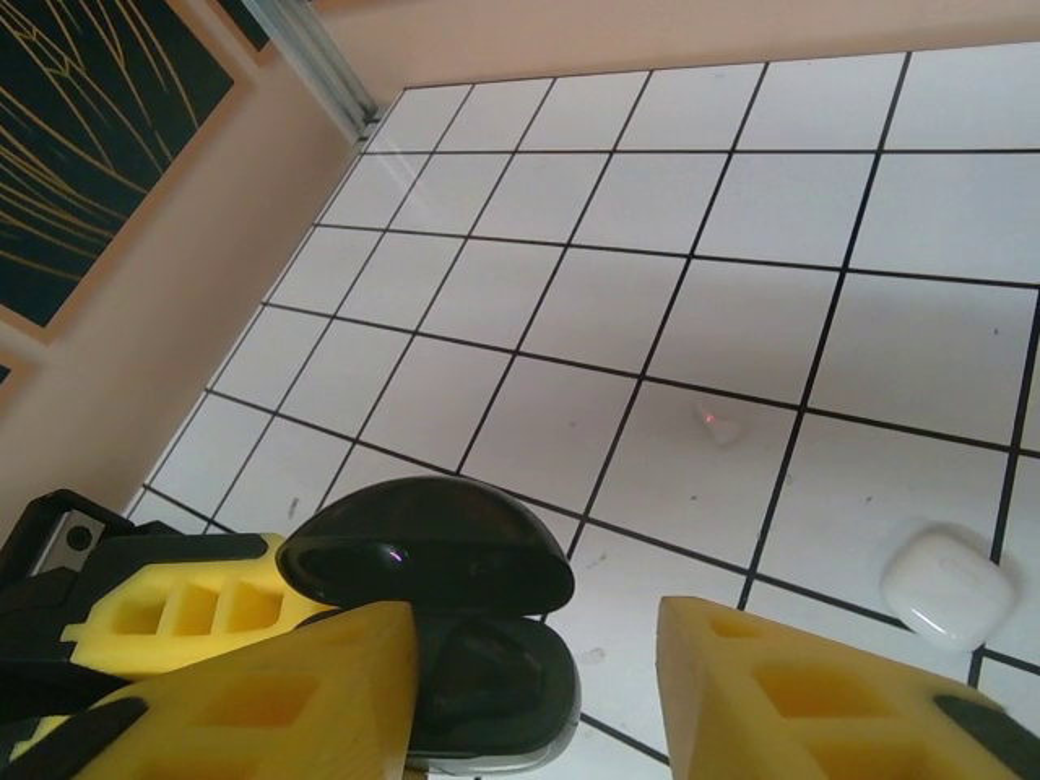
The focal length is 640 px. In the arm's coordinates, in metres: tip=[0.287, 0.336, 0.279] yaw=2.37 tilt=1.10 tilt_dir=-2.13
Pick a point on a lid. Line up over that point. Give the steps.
Lid: pixel (431, 543)
Where the gripper would land: (548, 642)
Offset right in the picture ~ -0.010 m
Offset up in the picture ~ 0.011 m
Picture right, in the arm's axes = (cos(yaw), sin(yaw)) = (cos(2.37), sin(2.37)) = (-0.717, 0.697)
Picture up, in the arm's axes = (-sin(yaw), cos(yaw)) = (-0.697, -0.717)
Move = offset right * picture right + offset up * picture up = -0.010 * (-0.717, 0.697) + 0.011 * (-0.697, -0.717) = (0.000, -0.015) m
New position = tip + move = (0.287, 0.336) + (0.000, -0.015) = (0.287, 0.321) m
Length of the move = sqrt(0.000**2 + (-0.015)**2) = 0.015 m
Lined up before moving (within 0.02 m)? 0.015 < 0.02, so yes
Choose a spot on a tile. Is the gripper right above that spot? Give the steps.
Tile: pixel (922, 353)
Where the gripper would land: (548, 642)
Offset right in the picture ~ 0.129 m
Offset up in the picture ~ 0.193 m
Picture right, in the arm's axes = (cos(yaw), sin(yaw)) = (cos(2.37), sin(2.37)) = (-0.717, 0.697)
Picture up, in the arm's axes = (-sin(yaw), cos(yaw)) = (-0.697, -0.717)
Move = offset right * picture right + offset up * picture up = 0.129 * (-0.717, 0.697) + 0.193 * (-0.697, -0.717) = (-0.227, -0.048) m
New position = tip + move = (0.287, 0.336) + (-0.227, -0.048) = (0.060, 0.288) m
Length of the move = sqrt((-0.227)**2 + (-0.048)**2) = 0.232 m
Lined up (within 0.02 m)? 0.232 >= 0.02, so no
